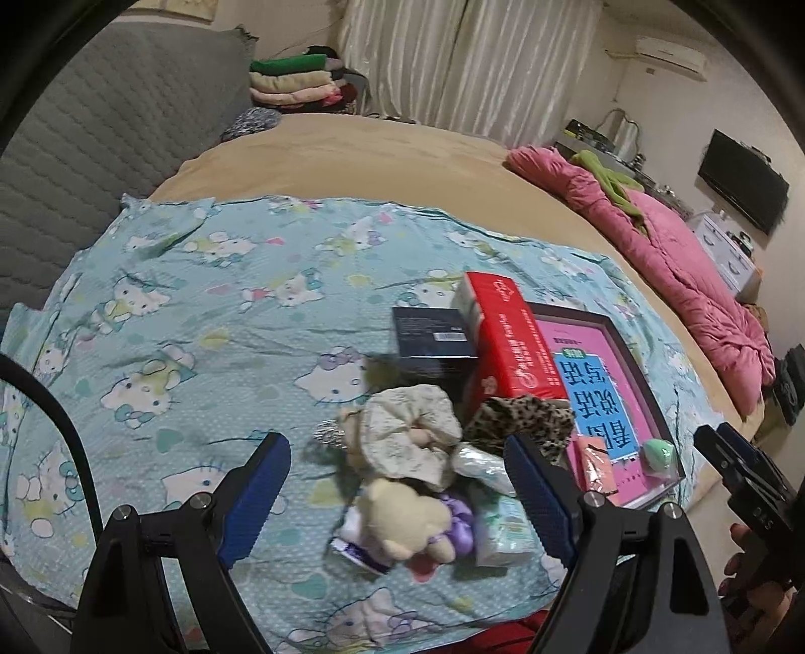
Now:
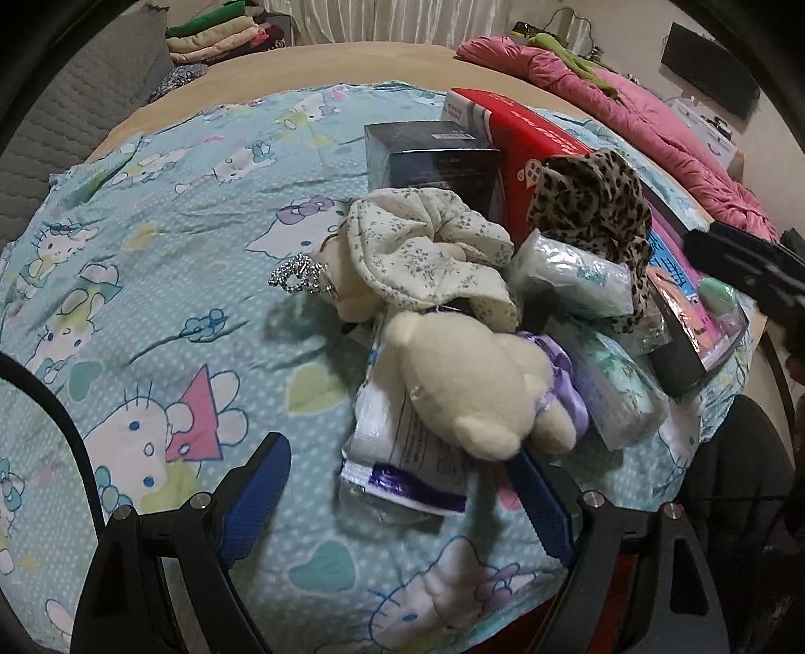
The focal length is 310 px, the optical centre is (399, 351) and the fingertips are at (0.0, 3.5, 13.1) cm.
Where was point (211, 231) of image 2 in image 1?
[269, 355]
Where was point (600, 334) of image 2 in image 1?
[500, 498]
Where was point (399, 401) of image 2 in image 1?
[365, 521]
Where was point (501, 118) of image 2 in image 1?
[487, 329]
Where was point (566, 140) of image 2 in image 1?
[528, 354]
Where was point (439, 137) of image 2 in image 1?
[439, 338]
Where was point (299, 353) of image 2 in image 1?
[321, 473]
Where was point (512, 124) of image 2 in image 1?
[492, 337]
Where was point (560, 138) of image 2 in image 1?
[525, 351]
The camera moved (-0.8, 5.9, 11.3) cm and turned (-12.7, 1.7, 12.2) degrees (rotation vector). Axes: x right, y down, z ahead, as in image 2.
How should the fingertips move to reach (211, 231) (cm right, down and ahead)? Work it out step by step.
In image 1: (269, 355)
Lens distortion: too large to triangulate
Depth by eye: about 18.9 cm
Right of the camera: about -14.2 cm
Down from the camera: about -9.1 cm
Offset = (right, down, depth) - fingertips = (-14.2, -9.1, 18.9) - (0.0, 3.5, 13.1) = (-14.2, -12.6, 5.8) cm
Between the fingers? no
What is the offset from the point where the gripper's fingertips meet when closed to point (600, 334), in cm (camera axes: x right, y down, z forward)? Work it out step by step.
In image 1: (500, 498)
Lens distortion: too large to triangulate
Depth by eye: about 13.6 cm
Right of the camera: about 10.4 cm
Down from the camera: about -0.9 cm
Offset = (right, down, depth) - fingertips = (10.4, -0.9, 13.6) - (0.0, 3.5, 13.1) = (10.4, -4.4, 0.5) cm
Between the fingers? no
